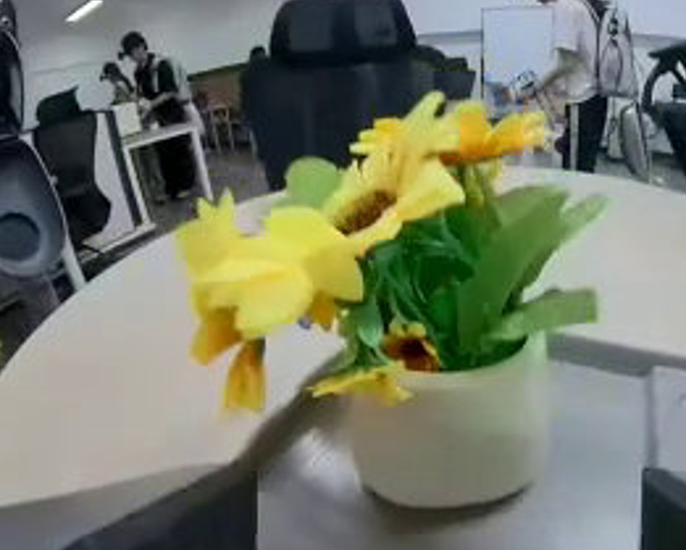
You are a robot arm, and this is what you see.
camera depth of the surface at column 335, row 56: 94 cm
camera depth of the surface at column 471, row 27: 434 cm
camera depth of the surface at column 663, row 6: 300 cm
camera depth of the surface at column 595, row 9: 139 cm
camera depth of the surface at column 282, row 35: 92 cm
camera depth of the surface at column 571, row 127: 169 cm
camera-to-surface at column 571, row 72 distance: 152 cm
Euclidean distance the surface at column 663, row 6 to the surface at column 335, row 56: 476 cm
